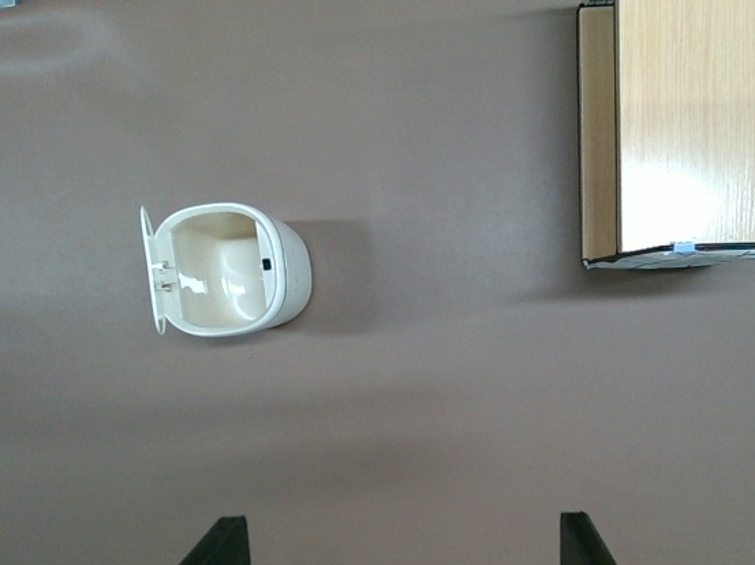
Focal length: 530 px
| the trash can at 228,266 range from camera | 58 cm |
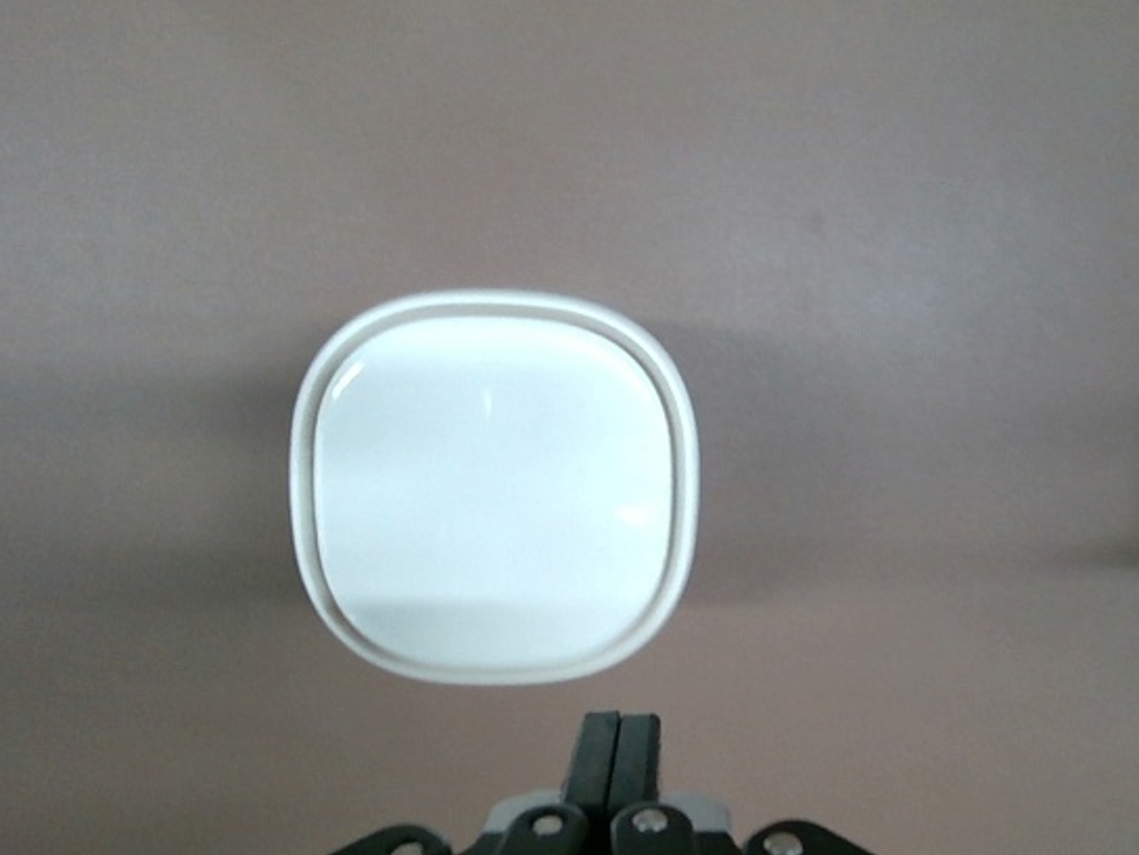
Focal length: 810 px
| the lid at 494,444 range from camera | 26 cm |
